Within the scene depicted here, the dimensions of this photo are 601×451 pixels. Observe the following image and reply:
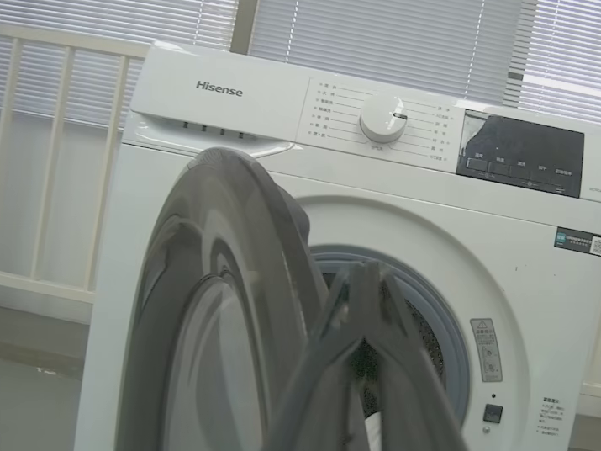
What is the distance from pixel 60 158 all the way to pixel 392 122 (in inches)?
43.19

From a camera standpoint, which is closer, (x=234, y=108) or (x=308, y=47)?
(x=234, y=108)

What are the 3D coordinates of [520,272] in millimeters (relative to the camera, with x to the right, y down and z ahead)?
(236, 51, 407)

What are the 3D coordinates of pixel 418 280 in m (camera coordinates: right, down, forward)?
(0.131, 0.062, 0.442)

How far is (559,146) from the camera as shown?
40.1 cm

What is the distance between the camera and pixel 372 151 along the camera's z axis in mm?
439

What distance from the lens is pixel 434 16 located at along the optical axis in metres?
1.232

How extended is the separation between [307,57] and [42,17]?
82.3 cm

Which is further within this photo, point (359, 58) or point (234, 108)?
point (359, 58)

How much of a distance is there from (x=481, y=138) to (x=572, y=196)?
0.381ft

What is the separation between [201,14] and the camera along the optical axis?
1326 mm

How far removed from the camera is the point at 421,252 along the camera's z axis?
0.436 m

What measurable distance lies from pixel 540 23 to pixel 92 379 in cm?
144.1

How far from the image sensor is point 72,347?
1.180 metres

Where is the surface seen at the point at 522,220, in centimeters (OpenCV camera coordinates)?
(23.9, -0.6, 40.9)

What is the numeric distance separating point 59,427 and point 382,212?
89.6 centimetres

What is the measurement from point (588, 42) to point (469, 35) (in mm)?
385

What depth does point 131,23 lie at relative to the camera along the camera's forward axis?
1.357 metres

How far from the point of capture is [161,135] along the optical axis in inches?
18.96

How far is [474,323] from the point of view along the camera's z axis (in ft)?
1.406
